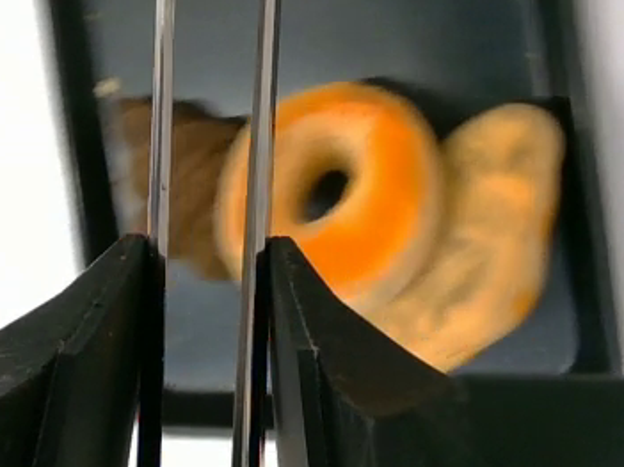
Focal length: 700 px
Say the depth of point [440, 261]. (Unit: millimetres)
Maybe 276mm.
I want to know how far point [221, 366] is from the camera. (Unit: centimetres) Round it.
Estimated at 36cm.
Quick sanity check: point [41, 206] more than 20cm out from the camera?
Yes
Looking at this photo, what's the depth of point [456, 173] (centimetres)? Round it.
28cm from the camera.
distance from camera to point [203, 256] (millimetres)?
306mm or so.
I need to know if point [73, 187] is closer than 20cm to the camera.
No
